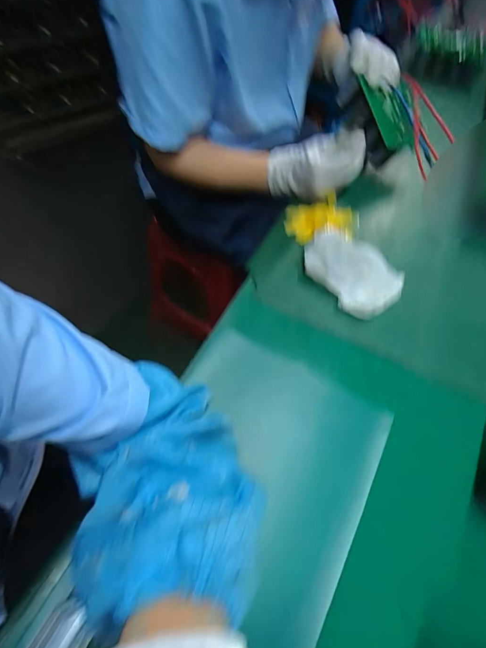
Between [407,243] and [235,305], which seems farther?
[407,243]

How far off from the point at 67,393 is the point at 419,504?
1.204 ft

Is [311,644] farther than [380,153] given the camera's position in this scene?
No

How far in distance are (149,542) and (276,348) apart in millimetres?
282

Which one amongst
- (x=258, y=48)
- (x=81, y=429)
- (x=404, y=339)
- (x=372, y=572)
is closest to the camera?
(x=81, y=429)

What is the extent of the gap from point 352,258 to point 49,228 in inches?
71.74

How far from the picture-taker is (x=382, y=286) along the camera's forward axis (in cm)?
45.8

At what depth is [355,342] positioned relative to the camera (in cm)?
42.9

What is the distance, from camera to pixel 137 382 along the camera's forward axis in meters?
0.271

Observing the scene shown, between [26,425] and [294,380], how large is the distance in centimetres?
28.1

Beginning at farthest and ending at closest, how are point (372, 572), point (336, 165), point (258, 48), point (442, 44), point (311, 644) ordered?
point (442, 44), point (258, 48), point (336, 165), point (372, 572), point (311, 644)

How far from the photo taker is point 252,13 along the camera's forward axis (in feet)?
1.656

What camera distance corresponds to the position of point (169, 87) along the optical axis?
457mm

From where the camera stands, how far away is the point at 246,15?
1.622ft

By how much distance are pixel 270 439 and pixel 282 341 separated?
11.8 centimetres

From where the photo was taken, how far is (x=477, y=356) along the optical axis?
42.2 centimetres

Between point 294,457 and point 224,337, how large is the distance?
0.160 meters

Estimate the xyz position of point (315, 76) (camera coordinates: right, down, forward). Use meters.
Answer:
(0.147, -0.502, 0.687)

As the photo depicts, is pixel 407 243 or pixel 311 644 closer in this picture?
pixel 311 644

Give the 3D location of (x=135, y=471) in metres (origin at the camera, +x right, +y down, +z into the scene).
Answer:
(-0.074, 0.102, 0.235)

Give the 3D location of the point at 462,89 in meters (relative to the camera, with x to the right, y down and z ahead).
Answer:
(0.525, -0.560, 0.811)

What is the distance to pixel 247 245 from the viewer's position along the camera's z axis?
0.682 m

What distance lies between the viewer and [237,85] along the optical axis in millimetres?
515
